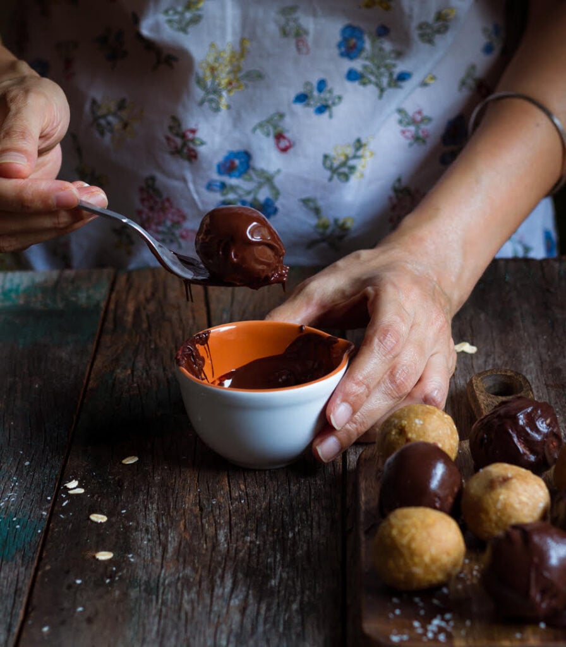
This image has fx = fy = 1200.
the chocolate-covered bliss ball at 240,247 vs the beige energy ball at 417,548, which is further away
The chocolate-covered bliss ball
Tell me how far into the scene the chocolate-coated ball at 517,435 sits, measured from the camera. Report lengths in cm.
About 57.2 cm
Okay, the fork versus the point at 551,2: which one's closer to the camera?
The fork
I'm wondering how far the beige energy ball at 417,548 is from the chocolate-covered bliss ball at 240,247. Report lengths in cm.
About 19.0 cm
Is the point at 140,436 nearer to the point the photo was taken from than the point at 313,123?
Yes
Depth to the point at 95,401, please. Report lengths in cm.
About 68.1 cm
